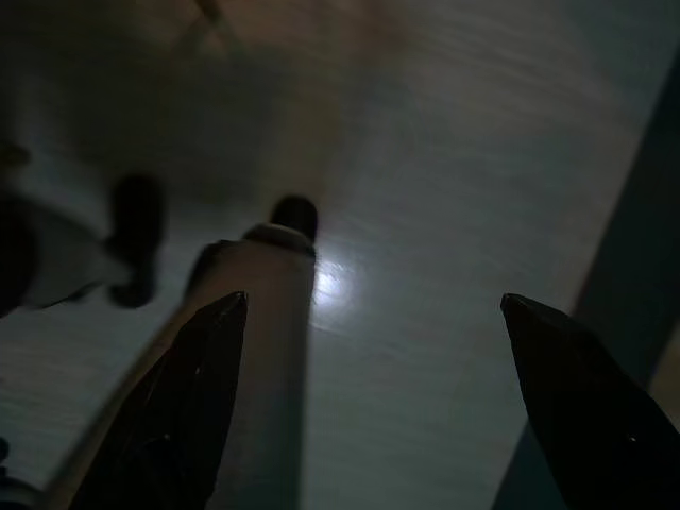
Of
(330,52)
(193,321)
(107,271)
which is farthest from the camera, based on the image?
(330,52)

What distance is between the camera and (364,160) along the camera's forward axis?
58.2 centimetres

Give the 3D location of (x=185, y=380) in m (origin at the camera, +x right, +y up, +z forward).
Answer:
(-0.028, -0.023, 0.077)

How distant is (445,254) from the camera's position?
23.70 inches

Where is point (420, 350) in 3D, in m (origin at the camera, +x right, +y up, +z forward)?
(0.115, -0.144, 0.622)

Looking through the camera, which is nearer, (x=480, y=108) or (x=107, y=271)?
(x=107, y=271)

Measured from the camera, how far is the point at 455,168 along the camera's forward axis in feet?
1.916

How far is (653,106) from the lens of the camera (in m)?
0.585

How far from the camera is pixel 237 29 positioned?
0.551 m

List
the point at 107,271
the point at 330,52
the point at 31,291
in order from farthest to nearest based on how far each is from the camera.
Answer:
the point at 330,52
the point at 107,271
the point at 31,291

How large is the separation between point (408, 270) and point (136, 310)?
38.0 cm

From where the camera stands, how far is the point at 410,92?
0.567 meters

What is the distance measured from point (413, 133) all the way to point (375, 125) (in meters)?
0.052

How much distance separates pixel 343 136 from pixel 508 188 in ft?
0.778

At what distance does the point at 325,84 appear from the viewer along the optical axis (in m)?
0.564

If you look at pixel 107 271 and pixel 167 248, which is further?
pixel 167 248

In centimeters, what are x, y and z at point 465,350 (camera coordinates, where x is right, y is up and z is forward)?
(18.2, -14.5, 62.2)

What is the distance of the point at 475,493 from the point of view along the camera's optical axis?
0.663 m

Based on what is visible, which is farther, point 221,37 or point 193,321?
point 221,37

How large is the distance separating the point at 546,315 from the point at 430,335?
0.540m

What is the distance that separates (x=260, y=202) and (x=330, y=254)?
0.120 m

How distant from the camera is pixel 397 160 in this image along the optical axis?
58.2cm

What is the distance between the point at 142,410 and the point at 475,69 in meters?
0.597
